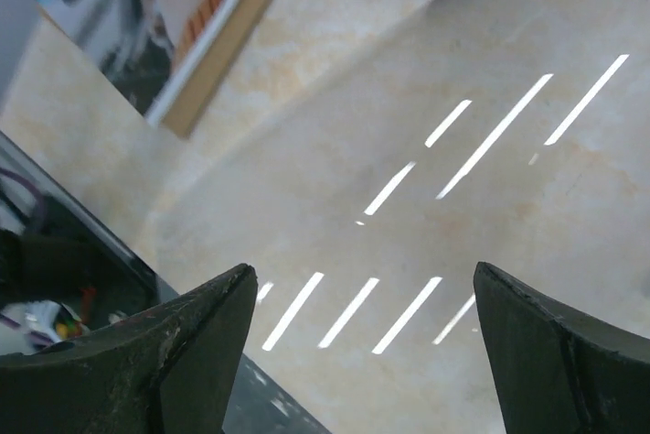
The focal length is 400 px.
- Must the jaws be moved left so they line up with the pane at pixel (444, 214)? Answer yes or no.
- no
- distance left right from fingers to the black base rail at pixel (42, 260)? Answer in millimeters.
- Something like 286 mm left.
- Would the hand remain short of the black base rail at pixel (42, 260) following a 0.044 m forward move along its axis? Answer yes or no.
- yes
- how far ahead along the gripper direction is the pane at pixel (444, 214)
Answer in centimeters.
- Looks like 10 cm.
